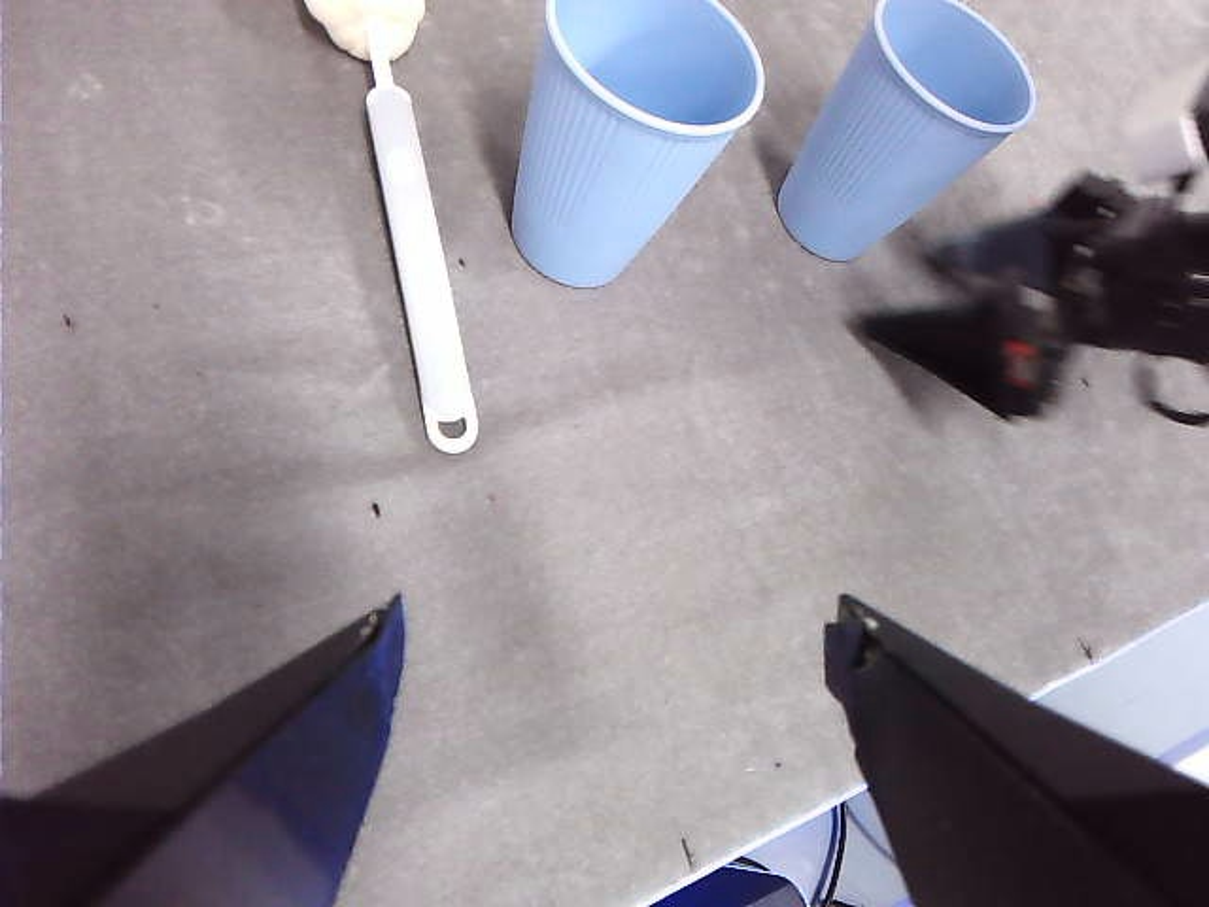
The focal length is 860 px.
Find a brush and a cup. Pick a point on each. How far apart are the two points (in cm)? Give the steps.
Brush: pixel (418, 248), depth ≈ 33.9 cm
Cup: pixel (907, 123), depth ≈ 35.1 cm
Gap across the image ≈ 20.4 cm
Depth gap = 35.1 − 33.9 = 1.2 cm
Distance = √(gap across the image² + depth gap²) = √(20.4² + 1.2²) = 20.4 cm
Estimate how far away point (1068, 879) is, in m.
0.077
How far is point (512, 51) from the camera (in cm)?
43.2
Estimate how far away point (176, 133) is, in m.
0.345
